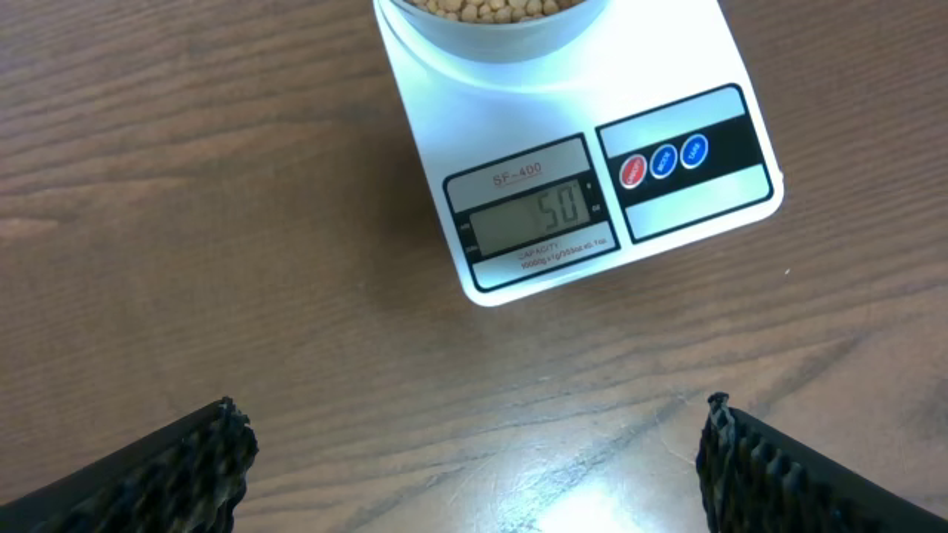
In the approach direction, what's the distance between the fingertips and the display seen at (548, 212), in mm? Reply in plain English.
In the pointing direction, the distance still to close between the jaws and the display seen at (548, 212) is 135 millimeters.
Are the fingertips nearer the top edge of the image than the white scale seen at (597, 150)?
No.
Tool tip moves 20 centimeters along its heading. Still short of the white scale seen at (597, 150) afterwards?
No.
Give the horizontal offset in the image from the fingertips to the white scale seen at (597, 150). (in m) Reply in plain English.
Measured left/right from the fingertips, the white scale seen at (597, 150) sits 0.054 meters right.
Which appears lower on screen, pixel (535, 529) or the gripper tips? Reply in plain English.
Pixel (535, 529) is lower in the image.
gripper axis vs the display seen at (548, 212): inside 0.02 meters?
No.
